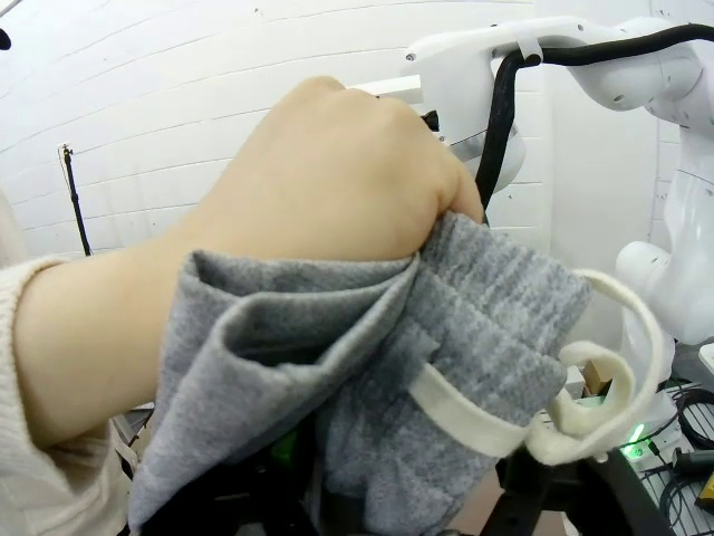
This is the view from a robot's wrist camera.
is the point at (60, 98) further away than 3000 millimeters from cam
Nope.

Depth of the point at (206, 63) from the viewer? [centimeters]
Maybe 149.4 centimeters.

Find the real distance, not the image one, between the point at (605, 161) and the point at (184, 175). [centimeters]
184.1 centimeters or so.

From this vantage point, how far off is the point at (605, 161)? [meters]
About 1.411 meters from the camera.

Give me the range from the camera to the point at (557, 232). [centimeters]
Roughly 155.3 centimeters from the viewpoint.

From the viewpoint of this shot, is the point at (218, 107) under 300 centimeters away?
Yep.

